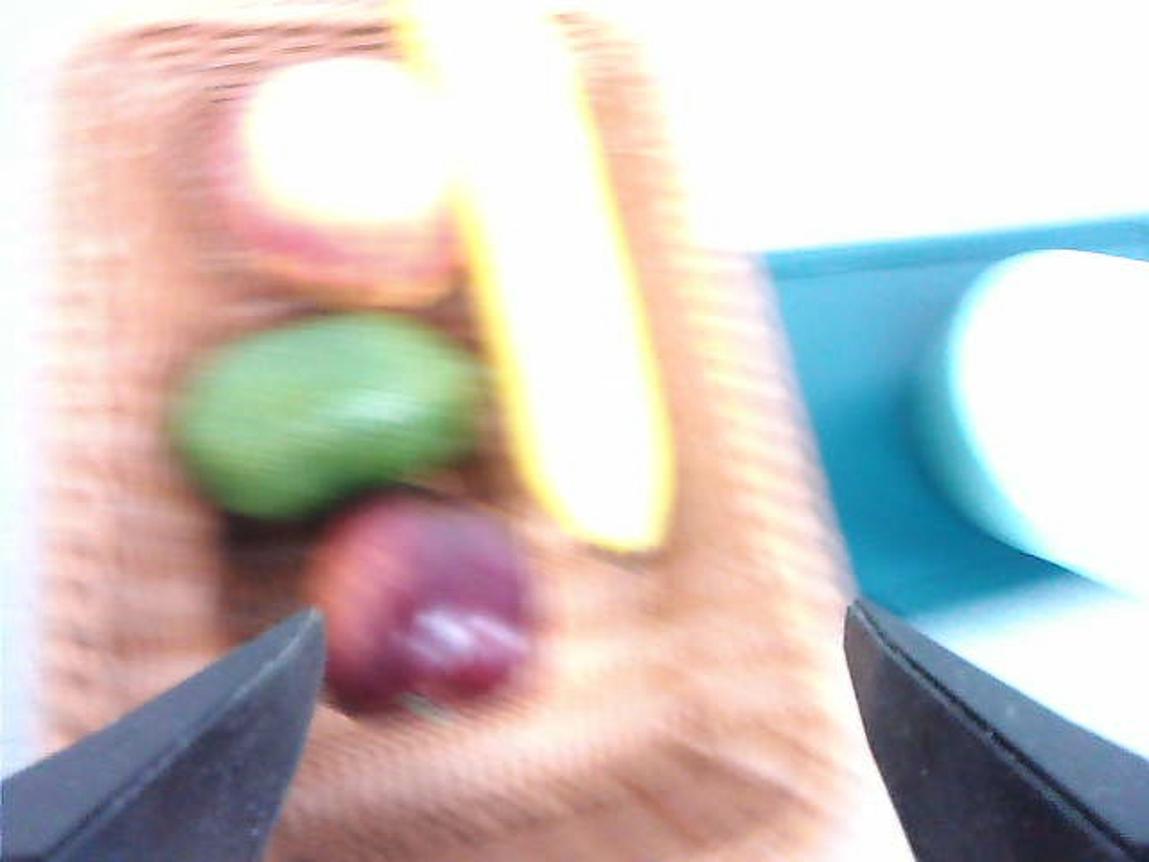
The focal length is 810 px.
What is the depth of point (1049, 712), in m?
0.088
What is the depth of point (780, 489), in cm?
23.6
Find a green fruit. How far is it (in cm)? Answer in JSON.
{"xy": [325, 413], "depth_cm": 21.8}
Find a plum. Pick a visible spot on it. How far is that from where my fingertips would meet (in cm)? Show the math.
Where the fingertips would meet: pixel (594, 628), depth ~ 12.3 cm
Plum: pixel (428, 602), depth ~ 20.4 cm
Forward = object depth - fingertip depth = 20.4 - 12.3 = 8.1 cm
Right of the fingertips ~ -4.1 cm
Down from the fingertips ~ 1.3 cm
Distance = sqrt(forward**2 + right**2 + down**2) = sqrt(8.1**2 + (-4.1)**2 + 1.3**2) = 9.2 cm
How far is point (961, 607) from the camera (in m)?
0.303
